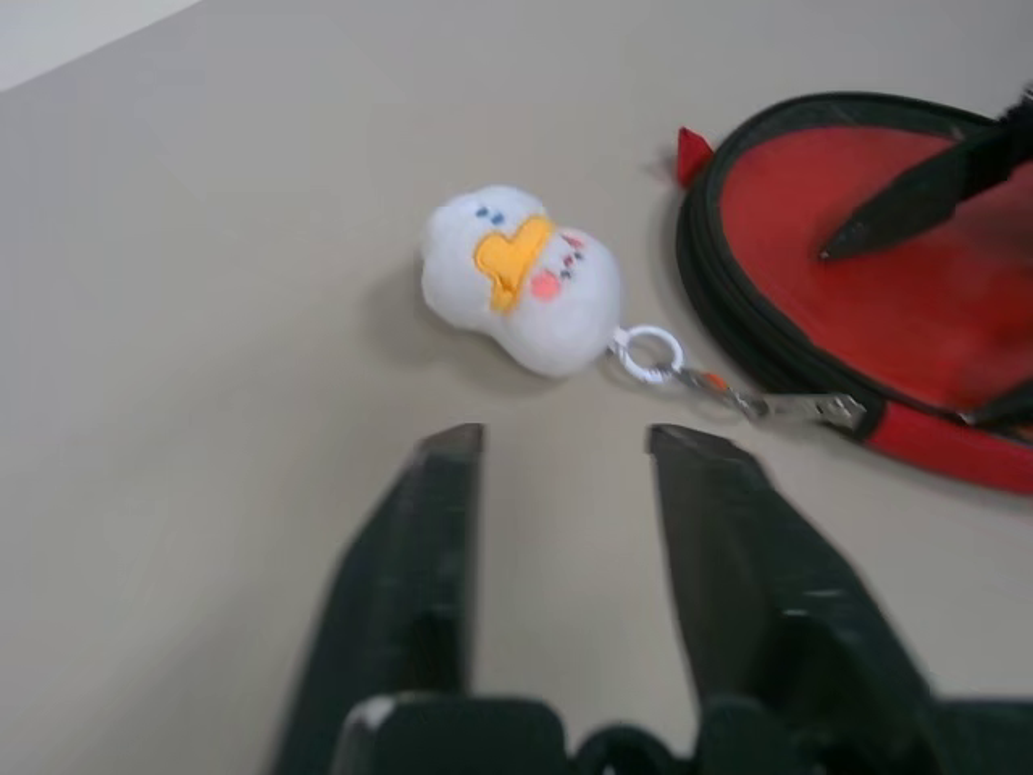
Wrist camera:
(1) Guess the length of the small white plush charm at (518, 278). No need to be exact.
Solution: 69 mm
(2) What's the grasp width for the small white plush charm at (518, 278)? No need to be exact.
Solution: 40 mm
